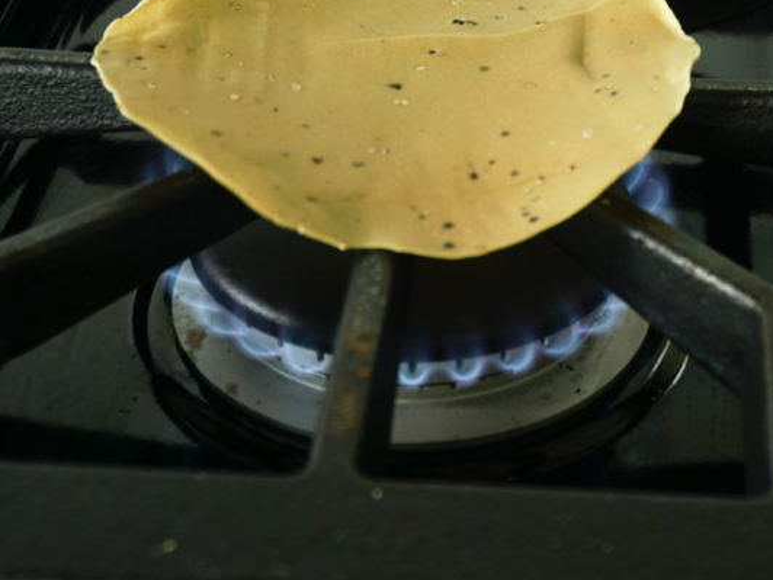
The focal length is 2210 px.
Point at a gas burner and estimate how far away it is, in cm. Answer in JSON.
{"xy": [448, 351], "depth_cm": 53.3}
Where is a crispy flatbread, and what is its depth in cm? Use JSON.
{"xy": [397, 83], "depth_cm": 55.4}
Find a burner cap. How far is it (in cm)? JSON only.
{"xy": [436, 303], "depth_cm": 54.0}
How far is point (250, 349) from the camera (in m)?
0.550
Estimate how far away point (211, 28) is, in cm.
56.7
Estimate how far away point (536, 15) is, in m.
0.581
